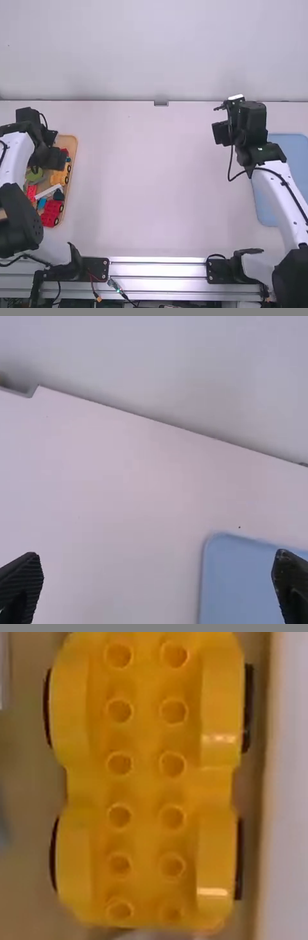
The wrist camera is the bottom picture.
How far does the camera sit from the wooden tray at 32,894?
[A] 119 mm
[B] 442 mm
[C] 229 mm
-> [C] 229 mm
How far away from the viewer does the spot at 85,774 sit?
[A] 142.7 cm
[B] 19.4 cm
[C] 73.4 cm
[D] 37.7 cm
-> [B] 19.4 cm
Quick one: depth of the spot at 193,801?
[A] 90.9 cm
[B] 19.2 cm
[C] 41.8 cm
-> [B] 19.2 cm
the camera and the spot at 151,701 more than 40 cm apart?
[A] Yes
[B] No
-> [B] No
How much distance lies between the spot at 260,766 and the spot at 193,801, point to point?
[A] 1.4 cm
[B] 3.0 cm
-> [B] 3.0 cm
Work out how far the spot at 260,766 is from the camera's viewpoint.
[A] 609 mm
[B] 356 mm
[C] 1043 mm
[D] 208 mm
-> [D] 208 mm
